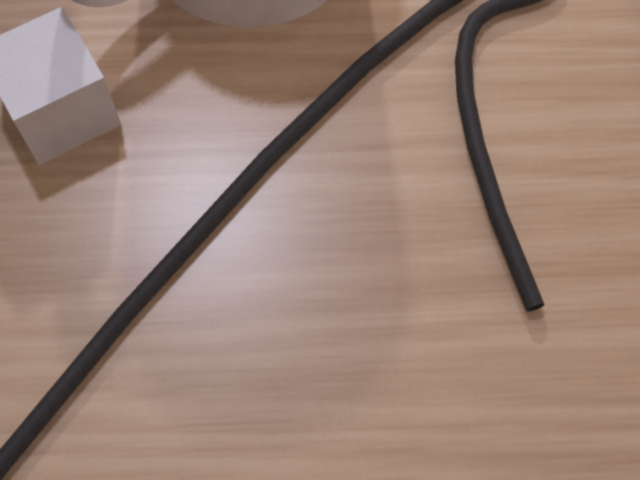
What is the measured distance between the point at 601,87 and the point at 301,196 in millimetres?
108

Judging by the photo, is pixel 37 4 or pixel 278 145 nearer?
pixel 278 145

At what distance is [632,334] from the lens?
0.300 metres

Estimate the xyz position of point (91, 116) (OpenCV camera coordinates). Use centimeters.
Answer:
(-7.2, -3.9, 31.3)

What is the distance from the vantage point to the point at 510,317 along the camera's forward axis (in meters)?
0.302

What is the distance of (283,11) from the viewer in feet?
1.100

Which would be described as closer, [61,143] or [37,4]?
[61,143]

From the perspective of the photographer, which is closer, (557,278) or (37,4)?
(557,278)

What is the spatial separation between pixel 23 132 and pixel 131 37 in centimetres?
5.9

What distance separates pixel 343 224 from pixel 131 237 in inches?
2.62

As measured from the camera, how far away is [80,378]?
28.9 cm

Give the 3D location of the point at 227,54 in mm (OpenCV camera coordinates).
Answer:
(-31, -63, 336)

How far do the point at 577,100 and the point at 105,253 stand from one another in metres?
0.162

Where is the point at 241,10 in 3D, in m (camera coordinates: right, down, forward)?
(-0.026, -0.076, 0.332)

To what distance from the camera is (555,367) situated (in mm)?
296

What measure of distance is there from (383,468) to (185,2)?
168 mm

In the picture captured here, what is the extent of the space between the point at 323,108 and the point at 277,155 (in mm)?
22

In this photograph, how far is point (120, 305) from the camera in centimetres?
29.8

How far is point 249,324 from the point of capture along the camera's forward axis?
0.300 m

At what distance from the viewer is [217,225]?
0.309 metres

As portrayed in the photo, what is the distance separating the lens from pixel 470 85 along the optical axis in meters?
0.326
